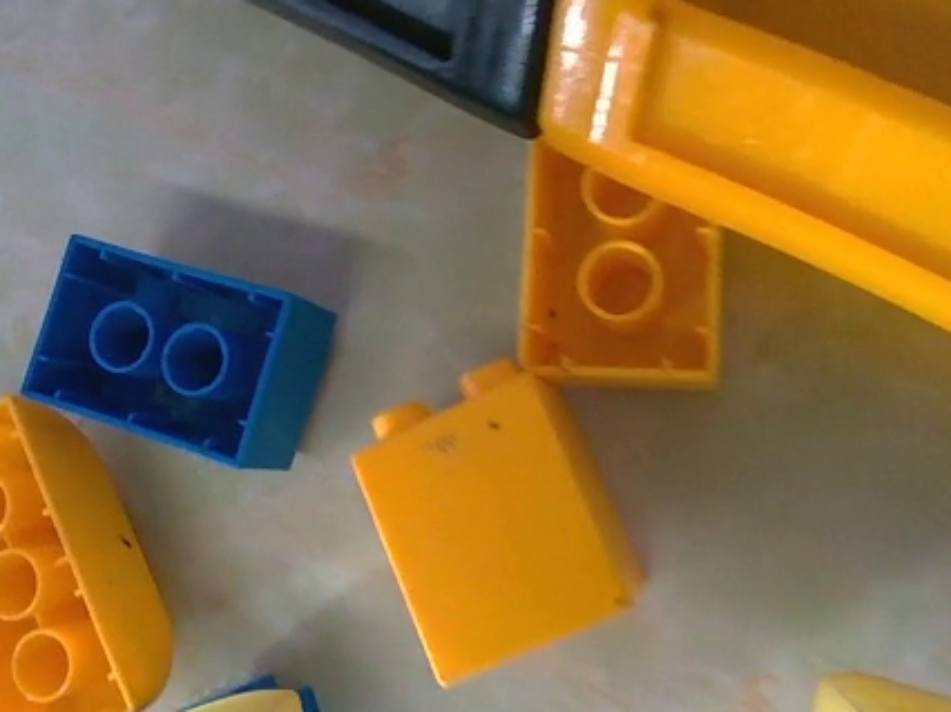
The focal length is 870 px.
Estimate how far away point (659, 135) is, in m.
0.12
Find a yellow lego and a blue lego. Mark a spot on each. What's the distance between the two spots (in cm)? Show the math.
Yellow lego: at (512, 554), depth ≈ 13.0 cm
Blue lego: at (188, 358), depth ≈ 15.9 cm
Offset in the image plane ≈ 6.7 cm
Depth offset = 15.9 - 13.0 = 2.9 cm
Total distance = √(offset in the image plane² + depth offset²) = √(6.7² + 2.9²) = 7.3 cm
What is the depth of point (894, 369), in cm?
15.1
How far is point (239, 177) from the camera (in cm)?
18.1
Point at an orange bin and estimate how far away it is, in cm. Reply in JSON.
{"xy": [943, 70], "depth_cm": 15.0}
